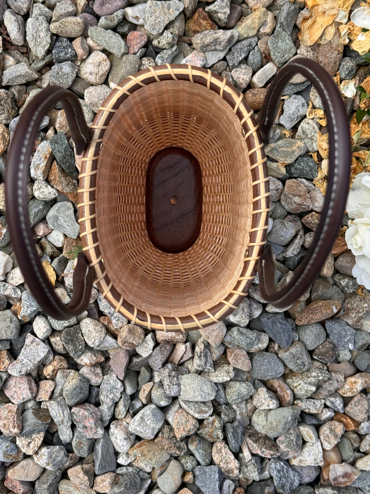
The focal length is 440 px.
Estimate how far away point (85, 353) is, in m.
0.50
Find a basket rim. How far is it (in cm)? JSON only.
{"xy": [257, 196], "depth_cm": 42.2}
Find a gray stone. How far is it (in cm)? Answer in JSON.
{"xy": [274, 420], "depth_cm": 49.1}
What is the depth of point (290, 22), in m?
0.48
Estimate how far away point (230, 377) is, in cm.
49.4
